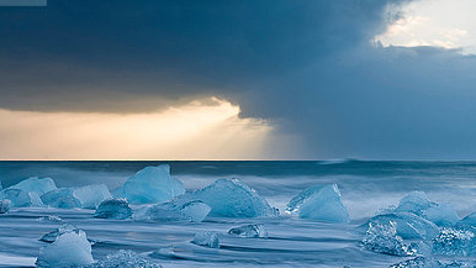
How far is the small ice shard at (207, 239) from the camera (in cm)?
543.8
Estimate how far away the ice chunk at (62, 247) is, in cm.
403.9
